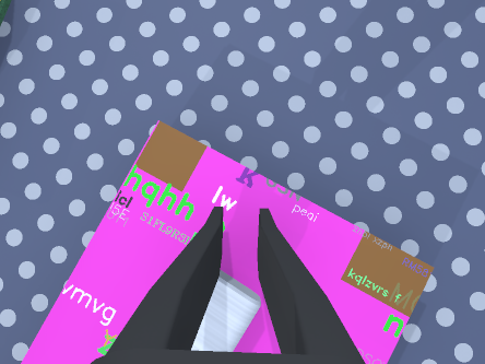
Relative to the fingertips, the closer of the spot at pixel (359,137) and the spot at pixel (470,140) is the spot at pixel (359,137).
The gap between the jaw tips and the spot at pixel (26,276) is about 119 mm.
